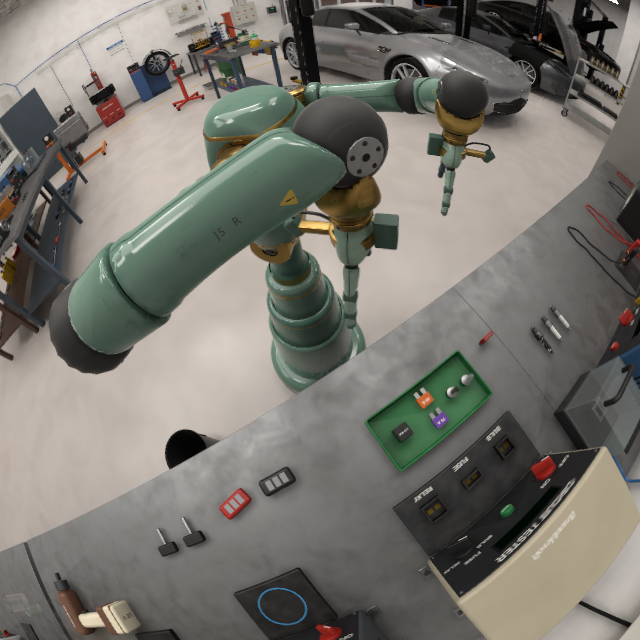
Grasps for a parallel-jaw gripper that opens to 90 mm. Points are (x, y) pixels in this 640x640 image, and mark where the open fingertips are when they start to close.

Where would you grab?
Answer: [[180, 543], [206, 525]]

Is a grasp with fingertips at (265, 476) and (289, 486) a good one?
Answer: No

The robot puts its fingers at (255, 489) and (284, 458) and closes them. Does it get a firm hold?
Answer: No

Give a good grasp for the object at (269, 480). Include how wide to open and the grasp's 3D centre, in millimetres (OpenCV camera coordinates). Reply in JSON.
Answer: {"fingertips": [[268, 468], [284, 495]], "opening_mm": 60, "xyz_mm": [-82, 306, 487]}

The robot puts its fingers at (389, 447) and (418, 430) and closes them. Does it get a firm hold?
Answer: Yes

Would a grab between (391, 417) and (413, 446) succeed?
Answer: Yes

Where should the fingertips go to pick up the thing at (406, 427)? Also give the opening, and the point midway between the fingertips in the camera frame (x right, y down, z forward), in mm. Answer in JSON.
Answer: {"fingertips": [[389, 440], [411, 425]], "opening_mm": 50, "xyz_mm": [150, 210, 499]}

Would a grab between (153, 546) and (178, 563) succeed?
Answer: No

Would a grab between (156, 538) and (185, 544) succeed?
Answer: Yes

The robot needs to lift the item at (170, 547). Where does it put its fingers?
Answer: [[167, 560], [169, 534]]

